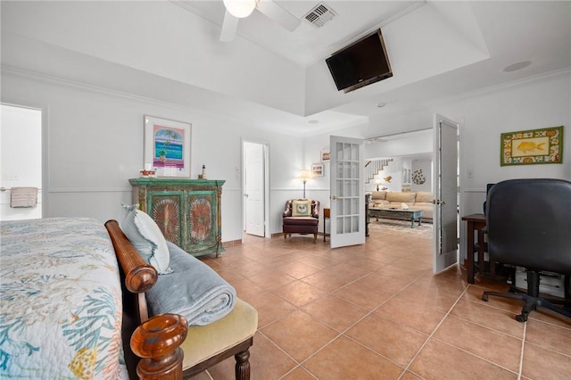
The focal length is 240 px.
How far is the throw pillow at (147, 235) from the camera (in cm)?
124.4
